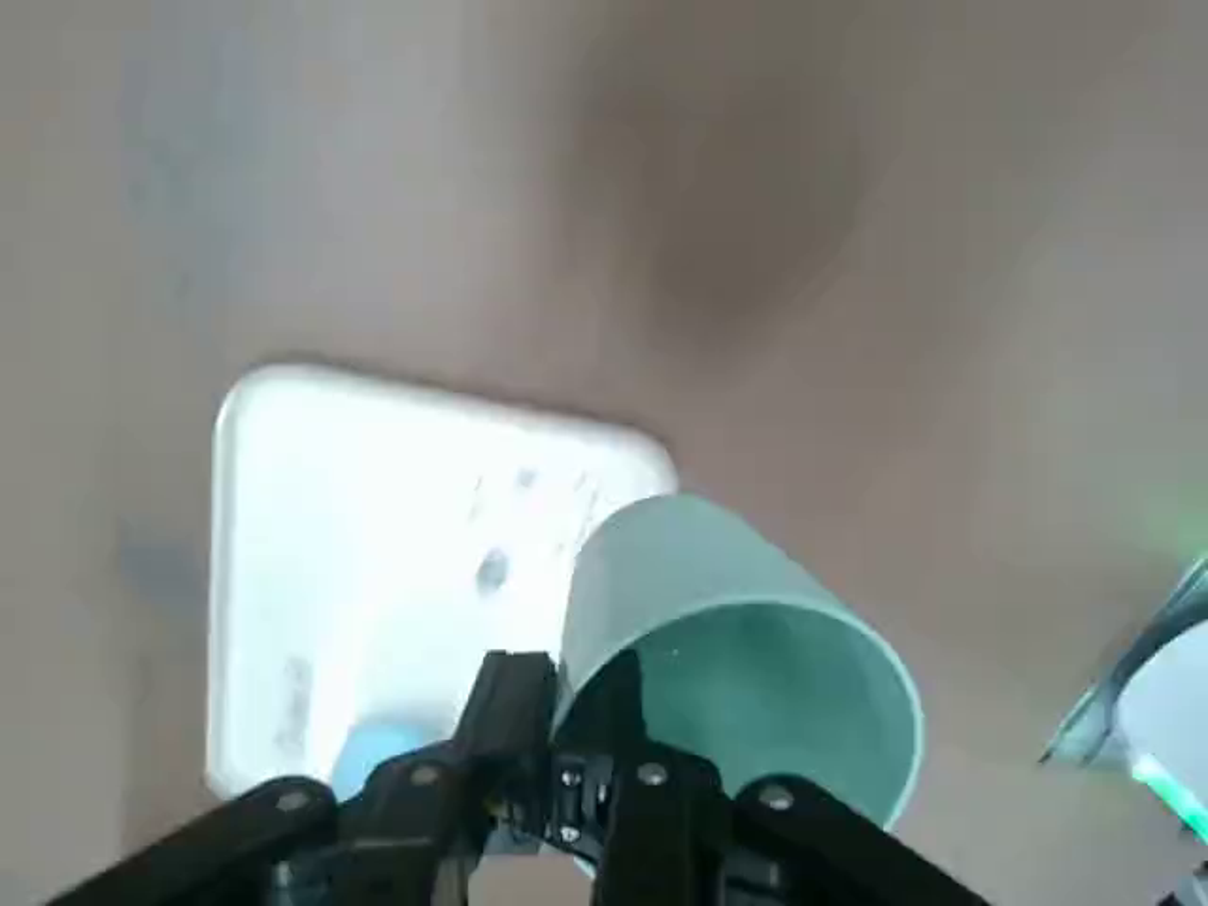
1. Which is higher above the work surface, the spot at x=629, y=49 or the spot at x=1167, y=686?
spot at x=1167, y=686
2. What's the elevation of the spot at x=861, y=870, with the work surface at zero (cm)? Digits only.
28
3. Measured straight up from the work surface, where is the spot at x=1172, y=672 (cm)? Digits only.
2
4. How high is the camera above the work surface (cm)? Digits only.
32
